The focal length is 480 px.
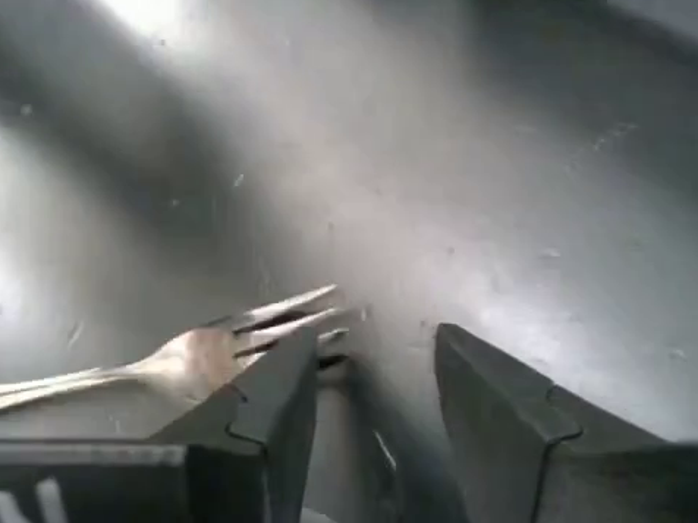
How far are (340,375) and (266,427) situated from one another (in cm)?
5.9

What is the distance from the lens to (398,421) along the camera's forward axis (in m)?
0.112

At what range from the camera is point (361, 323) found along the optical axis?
0.406 feet

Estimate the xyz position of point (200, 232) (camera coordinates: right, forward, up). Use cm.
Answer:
(-4.9, 15.4, 1.0)

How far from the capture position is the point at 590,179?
0.383 ft

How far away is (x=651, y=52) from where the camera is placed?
123mm

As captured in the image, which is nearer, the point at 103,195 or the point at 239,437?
the point at 239,437

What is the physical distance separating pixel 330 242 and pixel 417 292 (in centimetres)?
3.0

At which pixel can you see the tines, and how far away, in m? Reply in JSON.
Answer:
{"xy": [292, 303], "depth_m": 0.132}

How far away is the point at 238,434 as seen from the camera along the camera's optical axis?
60 millimetres

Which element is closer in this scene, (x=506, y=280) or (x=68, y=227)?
(x=506, y=280)

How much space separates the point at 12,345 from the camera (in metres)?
0.165

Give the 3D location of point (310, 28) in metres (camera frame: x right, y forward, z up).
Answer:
(-0.014, 0.170, 0.084)

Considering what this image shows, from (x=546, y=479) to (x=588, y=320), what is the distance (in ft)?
0.179

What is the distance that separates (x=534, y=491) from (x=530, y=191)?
7.7cm

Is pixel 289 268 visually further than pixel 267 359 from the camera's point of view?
Yes

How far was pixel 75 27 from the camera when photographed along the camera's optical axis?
0.745 ft

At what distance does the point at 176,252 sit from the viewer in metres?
0.154
